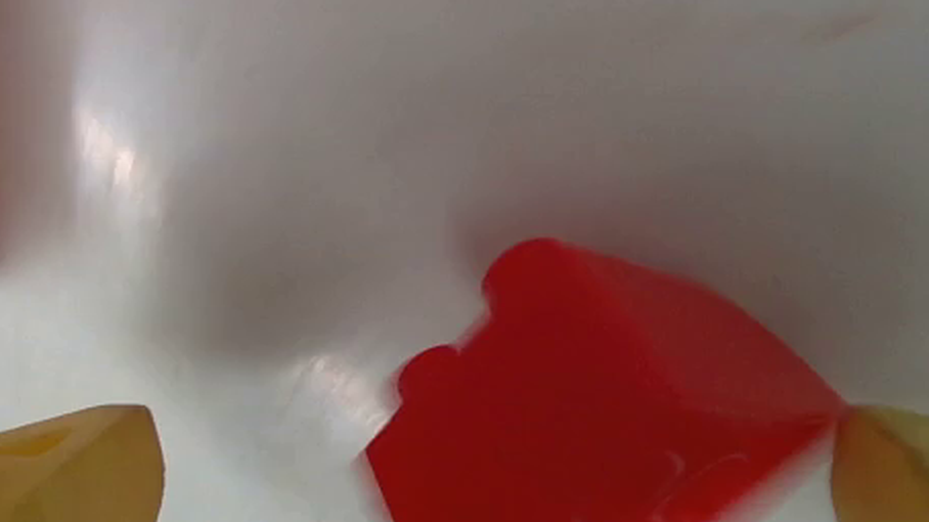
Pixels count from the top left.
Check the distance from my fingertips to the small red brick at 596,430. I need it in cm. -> 2.4 centimeters.
